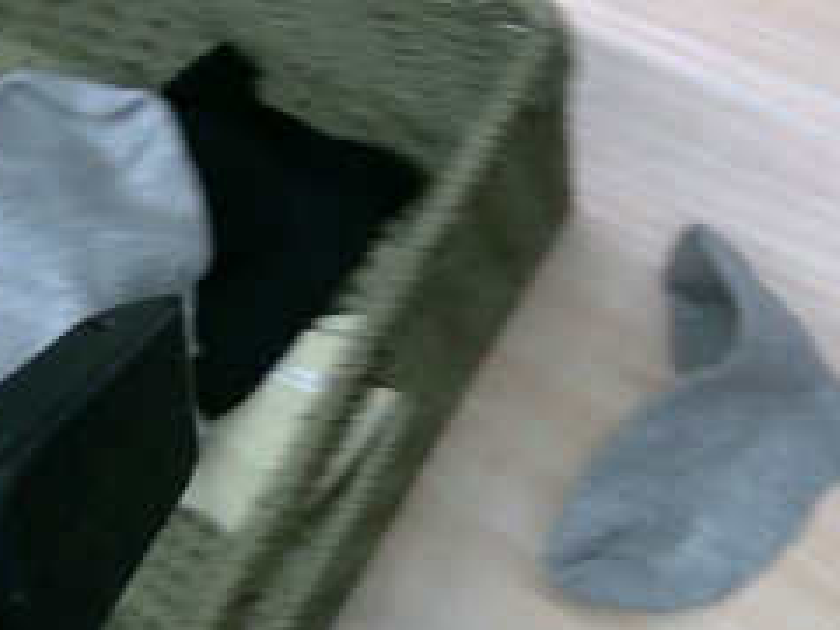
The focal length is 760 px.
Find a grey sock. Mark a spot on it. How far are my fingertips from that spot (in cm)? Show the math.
Where the fingertips would meet: pixel (524, 323), depth ≈ 11.2 cm
Grey sock: pixel (705, 481), depth ≈ 23.8 cm
Ahead = object depth - fingertip depth = 23.8 - 11.2 = 12.6 cm
Right of the fingertips ≈ 6.7 cm
Down from the fingertips ≈ 5.7 cm
Total distance = √(ahead² + right² + down²) = √(12.6² + 6.7² + 5.7²) = 15.4 cm
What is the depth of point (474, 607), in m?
0.256
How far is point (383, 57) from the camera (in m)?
0.236
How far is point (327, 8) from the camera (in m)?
0.224
